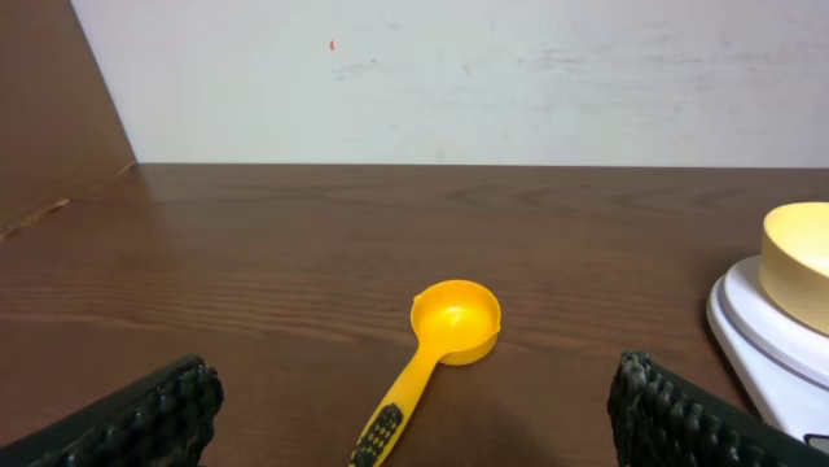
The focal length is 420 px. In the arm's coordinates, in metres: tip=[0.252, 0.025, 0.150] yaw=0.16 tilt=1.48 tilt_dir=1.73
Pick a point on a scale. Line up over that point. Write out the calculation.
Scale: pixel (775, 349)
Spot straight below the gripper: below the picture
Error right in the picture ≈ 0.218 m
Error up in the picture ≈ 0.120 m
Picture right, in the arm's axes = (cos(yaw), sin(yaw)) = (cos(0.16), sin(0.16)) = (0.987, 0.159)
Picture up, in the arm's axes = (-sin(yaw), cos(yaw)) = (-0.159, 0.987)
Move = error right · picture right + error up · picture up = 0.218 · (0.987, 0.159) + 0.120 · (-0.159, 0.987) = (0.196, 0.153) m
New position = tip + move = (0.252, 0.025) + (0.196, 0.153) = (0.448, 0.178) m
Length of the move = √(0.196² + 0.153²) = 0.249 m
Lined up to begin with (within 0.02 m)? 0.249 ≥ 0.02, so no
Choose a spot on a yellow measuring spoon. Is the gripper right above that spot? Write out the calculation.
Yellow measuring spoon: pixel (456, 309)
Spot straight below the gripper: below the picture
Error right in the picture ≈ 0.026 m
Error up in the picture ≈ 0.190 m
Picture right, in the arm's axes = (cos(yaw), sin(yaw)) = (cos(0.16), sin(0.16)) = (0.987, 0.159)
Picture up, in the arm's axes = (-sin(yaw), cos(yaw)) = (-0.159, 0.987)
Move = error right · picture right + error up · picture up = 0.026 · (0.987, 0.159) + 0.190 · (-0.159, 0.987) = (-0.005, 0.192) m
New position = tip + move = (0.252, 0.025) + (-0.005, 0.192) = (0.247, 0.217) m
Length of the move = √((-0.005)² + 0.192²) = 0.192 m
Lined up (within 0.02 m)? 0.192 ≥ 0.02, so no
